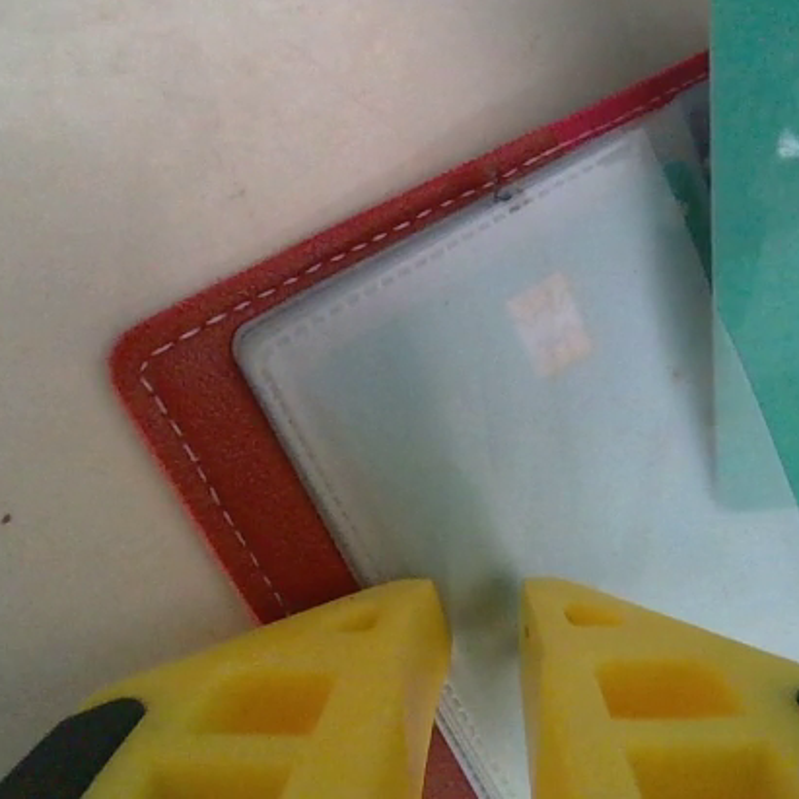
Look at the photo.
Operator: Suppose the red card holder at x=185, y=391 gets bumped leftward in the photo. Does that move it toward the centre?
A) yes
B) no
Robot: B) no
Operator: If the robot turned its wrist camera as little as possible so that the red card holder at x=185, y=391 just slipped out of view, would it turn right or left?
A) left
B) right
Robot: B) right
